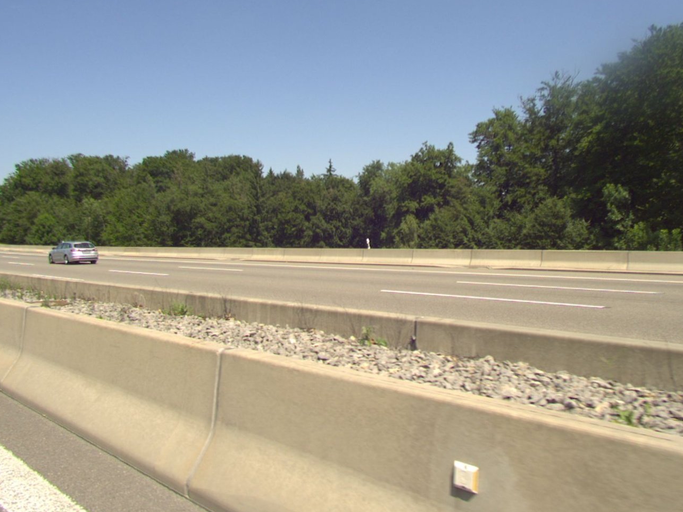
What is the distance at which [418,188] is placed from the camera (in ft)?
225

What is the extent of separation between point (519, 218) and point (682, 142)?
1615 centimetres

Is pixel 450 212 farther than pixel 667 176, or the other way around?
pixel 450 212

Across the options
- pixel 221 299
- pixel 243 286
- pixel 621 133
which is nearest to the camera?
pixel 221 299

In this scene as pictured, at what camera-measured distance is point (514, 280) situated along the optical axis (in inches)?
681

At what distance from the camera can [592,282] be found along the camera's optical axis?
16.3 metres

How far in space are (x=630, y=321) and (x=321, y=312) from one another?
553 cm

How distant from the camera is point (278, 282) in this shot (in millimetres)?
18287

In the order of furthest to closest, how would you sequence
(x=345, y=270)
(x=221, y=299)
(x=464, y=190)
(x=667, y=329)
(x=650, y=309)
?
(x=464, y=190) > (x=345, y=270) > (x=221, y=299) > (x=650, y=309) > (x=667, y=329)

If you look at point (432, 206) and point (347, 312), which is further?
point (432, 206)

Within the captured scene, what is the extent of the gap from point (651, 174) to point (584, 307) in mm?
42992

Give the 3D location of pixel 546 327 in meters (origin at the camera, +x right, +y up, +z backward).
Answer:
(3.26, -1.10, -8.40)

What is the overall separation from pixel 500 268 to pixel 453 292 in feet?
34.0

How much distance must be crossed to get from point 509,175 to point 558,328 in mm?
61367

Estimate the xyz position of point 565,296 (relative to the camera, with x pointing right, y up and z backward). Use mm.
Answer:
(5316, -952, -12526)

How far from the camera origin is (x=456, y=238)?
201 ft

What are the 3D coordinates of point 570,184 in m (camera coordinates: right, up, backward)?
(26.63, 8.12, -60.83)

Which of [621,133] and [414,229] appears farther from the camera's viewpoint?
[414,229]

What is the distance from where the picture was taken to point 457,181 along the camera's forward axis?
65.8m

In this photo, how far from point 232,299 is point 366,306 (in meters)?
3.54

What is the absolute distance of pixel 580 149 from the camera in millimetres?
51324

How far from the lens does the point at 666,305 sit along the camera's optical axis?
10.9 metres

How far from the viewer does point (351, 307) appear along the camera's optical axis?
36.5ft
